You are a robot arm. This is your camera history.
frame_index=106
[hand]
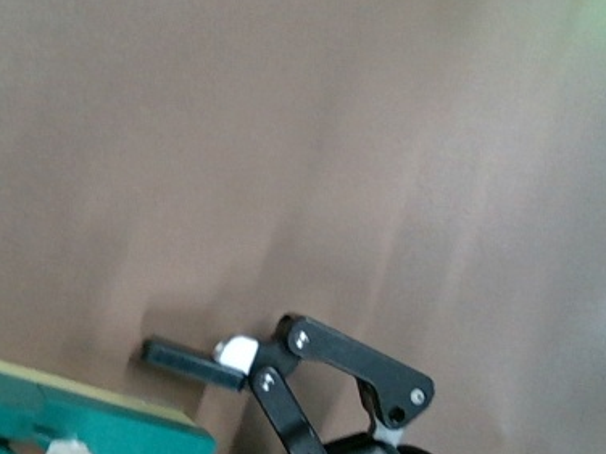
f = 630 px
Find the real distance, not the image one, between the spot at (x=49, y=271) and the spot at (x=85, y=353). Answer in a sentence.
The real-world distance between the spot at (x=49, y=271) and the spot at (x=85, y=353) is approximately 3.3 cm.

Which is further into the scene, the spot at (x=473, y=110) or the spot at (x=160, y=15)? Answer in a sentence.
Given the spot at (x=473, y=110) and the spot at (x=160, y=15), the farther one from the lens is the spot at (x=473, y=110).

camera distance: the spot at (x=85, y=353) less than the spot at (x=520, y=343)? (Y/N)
Y.

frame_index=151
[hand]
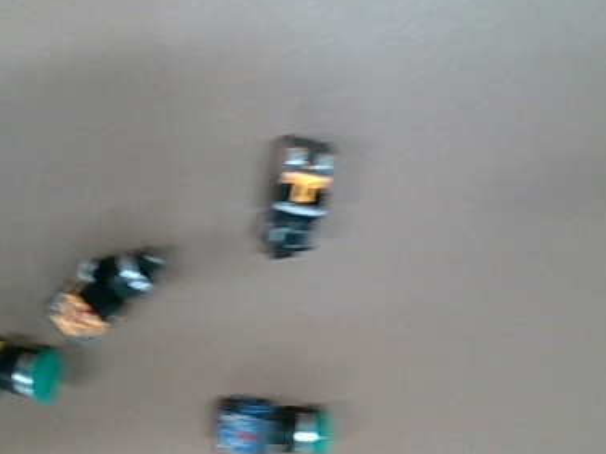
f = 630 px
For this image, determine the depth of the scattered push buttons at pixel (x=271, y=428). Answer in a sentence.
From where the picture was taken, the scattered push buttons at pixel (x=271, y=428) is about 43.6 cm away.

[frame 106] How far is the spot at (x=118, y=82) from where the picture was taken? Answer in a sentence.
Along the camera's viewing axis, the spot at (x=118, y=82) is 21.5 cm out.

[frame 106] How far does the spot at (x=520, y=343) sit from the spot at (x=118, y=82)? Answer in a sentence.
In the real scene, the spot at (x=118, y=82) and the spot at (x=520, y=343) are separated by 27.8 cm, point to point.

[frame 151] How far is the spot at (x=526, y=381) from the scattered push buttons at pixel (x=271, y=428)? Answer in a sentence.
The Euclidean distance from the spot at (x=526, y=381) to the scattered push buttons at pixel (x=271, y=428) measures 19.5 cm.

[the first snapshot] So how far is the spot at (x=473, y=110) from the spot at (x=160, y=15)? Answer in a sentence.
Measured point to point, the spot at (x=473, y=110) and the spot at (x=160, y=15) are 17.4 cm apart.

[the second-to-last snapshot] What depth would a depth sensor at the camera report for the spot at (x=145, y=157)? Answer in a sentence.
The spot at (x=145, y=157) has a depth from the camera of 22.4 cm.

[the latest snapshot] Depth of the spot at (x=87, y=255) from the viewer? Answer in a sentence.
Looking through the camera, the spot at (x=87, y=255) is about 41.2 cm away.

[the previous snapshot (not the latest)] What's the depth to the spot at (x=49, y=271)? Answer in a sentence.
The estimated depth of the spot at (x=49, y=271) from the camera is 20.6 cm.

